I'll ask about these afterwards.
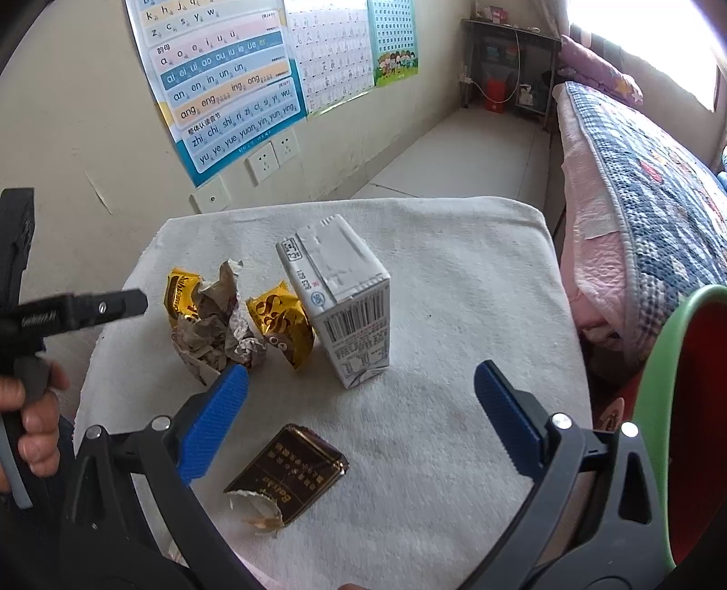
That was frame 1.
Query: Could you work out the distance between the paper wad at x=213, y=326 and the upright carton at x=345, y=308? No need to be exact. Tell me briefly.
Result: Looks like 13 cm.
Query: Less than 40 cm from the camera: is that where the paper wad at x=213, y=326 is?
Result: Yes
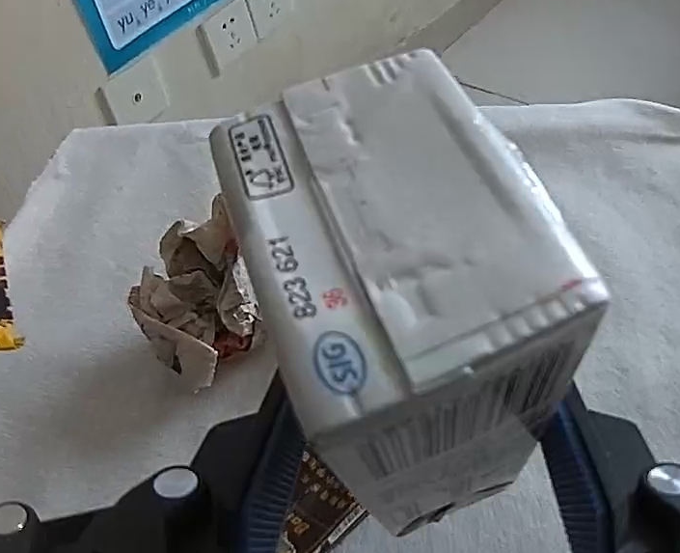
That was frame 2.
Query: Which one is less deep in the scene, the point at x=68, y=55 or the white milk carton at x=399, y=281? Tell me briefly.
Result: Closer: the white milk carton at x=399, y=281
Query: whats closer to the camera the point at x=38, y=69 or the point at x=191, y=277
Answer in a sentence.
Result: The point at x=191, y=277 is nearer the lens.
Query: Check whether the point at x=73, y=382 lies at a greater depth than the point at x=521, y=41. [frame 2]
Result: No
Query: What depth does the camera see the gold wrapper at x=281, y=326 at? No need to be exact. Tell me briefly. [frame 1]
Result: Somewhere near 21 cm.
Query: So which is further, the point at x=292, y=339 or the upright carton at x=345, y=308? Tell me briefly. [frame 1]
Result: The point at x=292, y=339, by depth.
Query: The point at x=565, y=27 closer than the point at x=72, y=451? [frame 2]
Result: No
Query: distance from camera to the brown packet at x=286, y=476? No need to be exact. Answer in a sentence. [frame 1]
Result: It's 15 cm away.
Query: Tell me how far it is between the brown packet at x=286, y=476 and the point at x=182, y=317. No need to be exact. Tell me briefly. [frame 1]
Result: 14 cm
